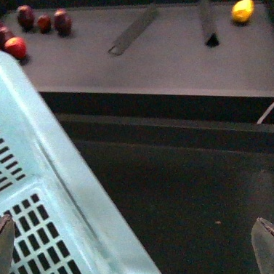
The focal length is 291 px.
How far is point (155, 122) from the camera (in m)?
0.69
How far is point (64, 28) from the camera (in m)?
1.13
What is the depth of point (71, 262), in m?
0.36
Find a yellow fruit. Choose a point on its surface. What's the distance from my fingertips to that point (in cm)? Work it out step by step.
Where the fingertips would meet: at (132, 227), depth: about 10.0 cm
Yellow fruit: at (243, 9), depth: about 102.2 cm
Forward = object depth - fingertip depth = 102.2 - 10.0 = 92.2 cm
Right of the fingertips: about 47.2 cm
Down from the fingertips: about -56.8 cm
Straight-line distance = sqrt(forward^2 + right^2 + down^2) = sqrt(92.2^2 + 47.2^2 + (-56.8)^2) = 118.1 cm
